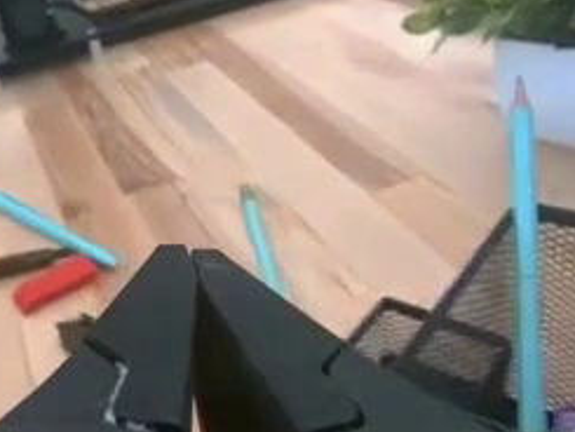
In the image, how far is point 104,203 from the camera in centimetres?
50.1

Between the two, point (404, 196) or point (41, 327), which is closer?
point (41, 327)

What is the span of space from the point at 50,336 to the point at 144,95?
0.300 metres

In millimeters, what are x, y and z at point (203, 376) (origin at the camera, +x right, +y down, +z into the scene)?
(-10, 19, 91)

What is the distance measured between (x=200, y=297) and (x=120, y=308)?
0.011 m

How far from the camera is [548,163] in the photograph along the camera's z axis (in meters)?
0.496

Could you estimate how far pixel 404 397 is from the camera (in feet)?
0.226

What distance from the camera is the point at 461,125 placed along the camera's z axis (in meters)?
0.545

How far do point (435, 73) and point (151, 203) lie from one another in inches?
10.03

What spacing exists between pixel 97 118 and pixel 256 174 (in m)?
0.176

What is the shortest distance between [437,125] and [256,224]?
0.159 meters

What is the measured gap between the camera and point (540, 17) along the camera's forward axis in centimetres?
44.7

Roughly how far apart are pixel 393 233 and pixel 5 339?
0.220 metres

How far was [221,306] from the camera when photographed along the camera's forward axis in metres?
0.086

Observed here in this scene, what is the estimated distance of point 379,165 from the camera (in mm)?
513

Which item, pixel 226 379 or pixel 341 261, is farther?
pixel 341 261

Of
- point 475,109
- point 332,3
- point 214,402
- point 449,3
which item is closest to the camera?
point 214,402

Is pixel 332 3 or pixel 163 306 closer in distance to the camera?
pixel 163 306

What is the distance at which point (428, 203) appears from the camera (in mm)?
473

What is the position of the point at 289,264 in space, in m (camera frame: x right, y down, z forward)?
(-0.001, 0.026, 0.431)

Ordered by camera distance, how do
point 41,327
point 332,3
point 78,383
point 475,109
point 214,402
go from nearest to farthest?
point 78,383
point 214,402
point 41,327
point 475,109
point 332,3

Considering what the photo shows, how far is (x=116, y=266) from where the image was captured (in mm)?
439

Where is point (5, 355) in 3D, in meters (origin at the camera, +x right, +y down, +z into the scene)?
(-0.145, 0.073, 0.382)
